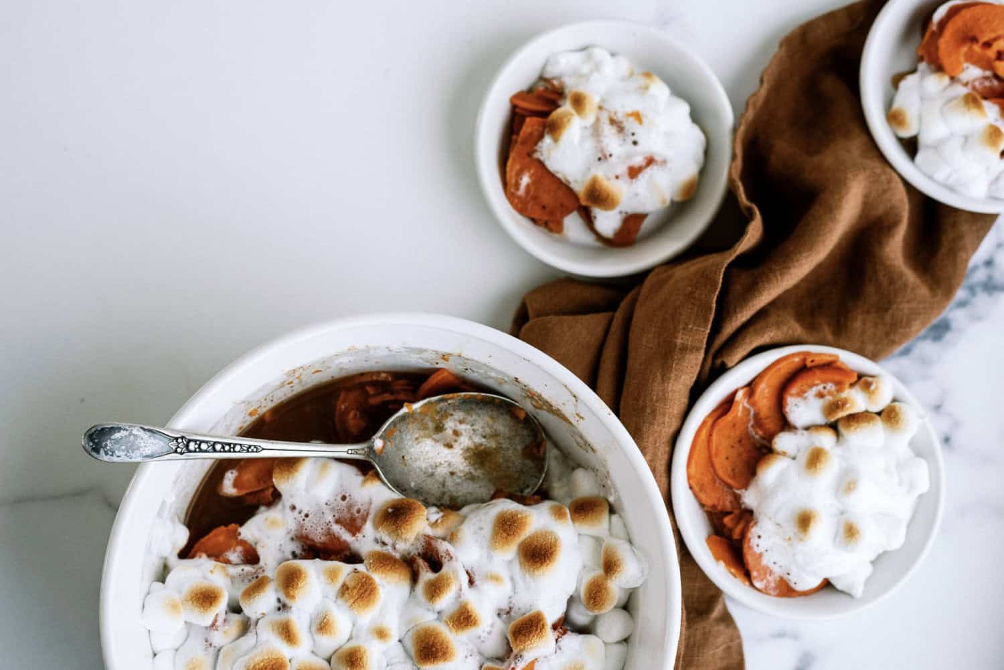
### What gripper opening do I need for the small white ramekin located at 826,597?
The span of the small white ramekin located at 826,597 from edge to edge is 0.12 m.

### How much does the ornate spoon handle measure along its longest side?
The span of the ornate spoon handle along its longest direction is 0.11 m.

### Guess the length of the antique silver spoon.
The actual length of the antique silver spoon is close to 0.20 m.

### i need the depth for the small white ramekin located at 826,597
The small white ramekin located at 826,597 is at a depth of 0.57 m.

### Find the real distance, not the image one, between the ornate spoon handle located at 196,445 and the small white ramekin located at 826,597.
A string stretched from the ornate spoon handle located at 196,445 to the small white ramekin located at 826,597 would measure 0.29 m.

